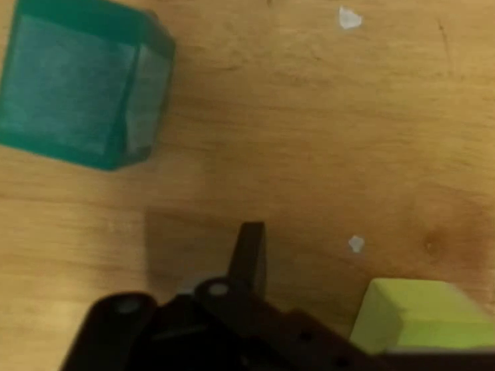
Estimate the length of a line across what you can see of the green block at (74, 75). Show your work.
True size ≈ 4.3 cm
Opposite edges: (4, 57), (166, 100)
Size in the image = sqrt((166 - 4)^2 + (100 - 57)^2) = 168 px
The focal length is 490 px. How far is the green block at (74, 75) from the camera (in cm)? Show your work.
Depth = focal length * true size / size in the image = 490 * 4.3 / 168 = 12.5 cm
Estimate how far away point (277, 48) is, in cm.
15.6
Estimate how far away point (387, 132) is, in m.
0.17
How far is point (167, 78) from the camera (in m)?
0.15
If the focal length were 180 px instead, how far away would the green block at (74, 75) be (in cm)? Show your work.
Depth = focal length * true size / size in the image = 180 * 4.3 / 168 = 4.6 cm
